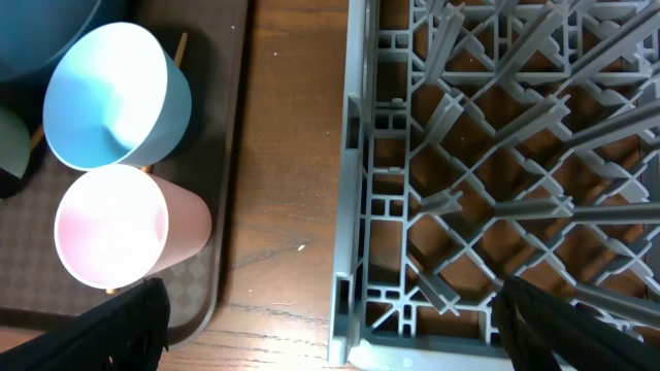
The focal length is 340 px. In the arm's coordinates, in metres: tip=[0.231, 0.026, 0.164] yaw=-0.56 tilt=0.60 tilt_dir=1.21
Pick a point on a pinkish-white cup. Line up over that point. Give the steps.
Pinkish-white cup: pixel (131, 221)
Spot straight below the gripper: (347, 276)
Gap right in the picture: about -0.170 m
Gap up in the picture: about 0.029 m
Picture right, in the arm's axes = (cos(yaw), sin(yaw)) = (cos(-0.56), sin(-0.56)) = (0.847, -0.531)
Picture up, in the arm's axes = (-sin(yaw), cos(yaw)) = (0.531, 0.847)
Move = gap right * picture right + gap up * picture up = -0.170 * (0.847, -0.531) + 0.029 * (0.531, 0.847) = (-0.129, 0.115) m
Target = tip + move = (0.231, 0.026) + (-0.129, 0.115) = (0.102, 0.141) m
Length of the move = sqrt((-0.129)^2 + 0.115^2) = 0.173 m
Lined up to begin with (within 0.02 m)? 0.173 >= 0.02, so no
